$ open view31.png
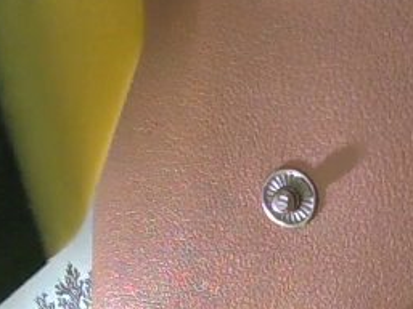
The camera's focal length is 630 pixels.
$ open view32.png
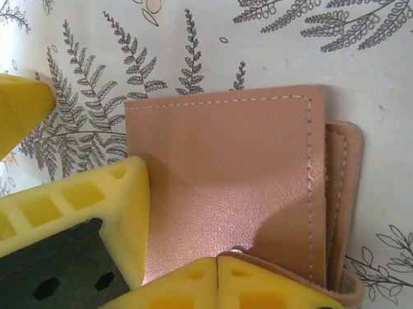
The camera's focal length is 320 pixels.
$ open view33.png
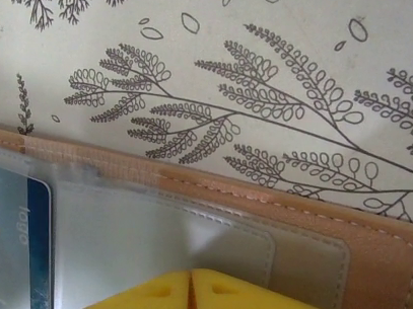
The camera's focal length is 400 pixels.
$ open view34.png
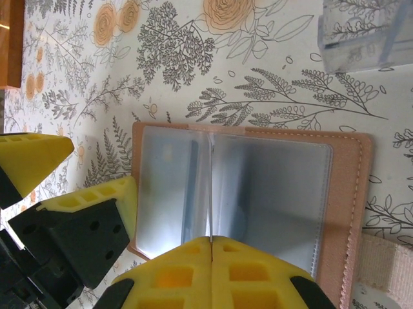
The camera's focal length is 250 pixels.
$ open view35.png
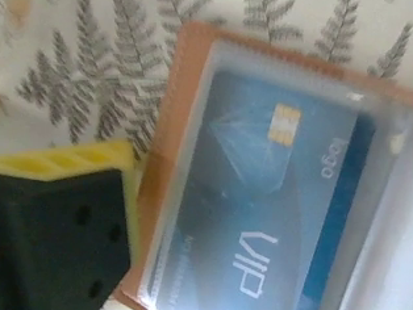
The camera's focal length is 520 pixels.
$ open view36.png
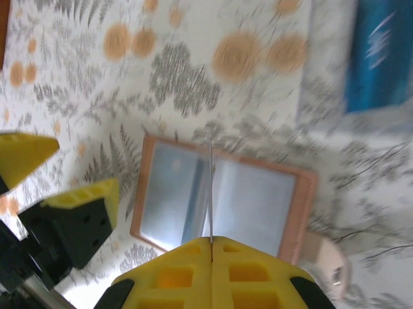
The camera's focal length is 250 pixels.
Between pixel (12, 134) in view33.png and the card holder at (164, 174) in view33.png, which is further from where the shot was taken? pixel (12, 134) in view33.png
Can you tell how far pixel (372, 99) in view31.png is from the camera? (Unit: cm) 8.3 cm
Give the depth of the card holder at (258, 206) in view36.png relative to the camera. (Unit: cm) 19.7 cm
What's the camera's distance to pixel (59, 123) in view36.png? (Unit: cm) 32.6 cm
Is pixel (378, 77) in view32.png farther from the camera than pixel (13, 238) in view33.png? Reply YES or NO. NO
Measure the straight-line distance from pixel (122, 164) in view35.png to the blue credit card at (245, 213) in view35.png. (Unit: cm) 4.0 cm
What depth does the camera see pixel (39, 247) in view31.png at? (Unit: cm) 7.7 cm
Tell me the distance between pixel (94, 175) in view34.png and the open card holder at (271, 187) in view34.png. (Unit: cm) 18.9 cm
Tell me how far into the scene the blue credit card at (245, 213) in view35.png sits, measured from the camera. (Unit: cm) 16.2 cm
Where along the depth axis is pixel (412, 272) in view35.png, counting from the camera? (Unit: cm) 14.1 cm
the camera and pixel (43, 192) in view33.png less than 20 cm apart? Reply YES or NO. YES
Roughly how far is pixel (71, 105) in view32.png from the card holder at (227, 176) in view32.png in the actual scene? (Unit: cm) 9.6 cm
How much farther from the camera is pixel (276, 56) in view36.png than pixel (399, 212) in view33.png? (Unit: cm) 11.5 cm
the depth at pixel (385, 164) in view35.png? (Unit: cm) 14.2 cm
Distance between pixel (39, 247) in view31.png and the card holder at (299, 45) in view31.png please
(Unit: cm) 4.3 cm
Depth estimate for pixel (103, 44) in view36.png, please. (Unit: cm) 28.5 cm
